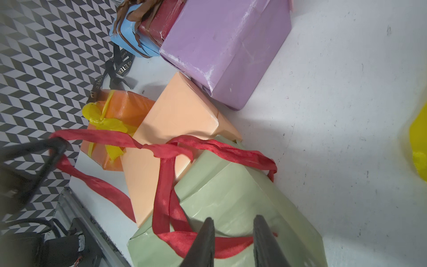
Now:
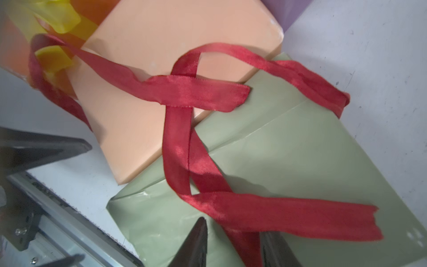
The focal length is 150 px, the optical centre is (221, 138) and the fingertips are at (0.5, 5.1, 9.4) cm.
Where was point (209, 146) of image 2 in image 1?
[181, 198]
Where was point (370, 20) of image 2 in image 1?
[299, 86]
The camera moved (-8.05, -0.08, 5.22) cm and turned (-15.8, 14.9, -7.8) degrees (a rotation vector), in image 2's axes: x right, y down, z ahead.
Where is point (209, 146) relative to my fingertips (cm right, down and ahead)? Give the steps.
Same point in image 1: (181, 198)
Lens distortion: small
Without the rotation = (181, 198) rotated by (15.8, -14.9, 7.8) degrees = (134, 149)
Disparity in x = 134 - 209 = -75 px
Pixels from centre = 134 - 221 = -87 px
Depth = (focal length × move right - pixels from centre × move ahead) / disparity = (150 × (-8.05) - (-87) × 5.22) / (-75) = (-1207.5 - (-454.14)) / (-75) = -753.36 / (-75) = 10.0 cm
Right of the camera = (x - centre x) × depth / focal length = (209 - 221) × 10.0 / 150 = -0.8 cm
Down from the camera = (y - centre y) × depth / focal length = (146 - 138) × 10.0 / 150 = 0.5 cm
From the fingertips = (right, down, depth) - fingertips = (-0.8, 0.5, 10.0) - (0.5, 5.1, 9.4) = (-1.3, -4.6, 0.6) cm
Between the fingers? no
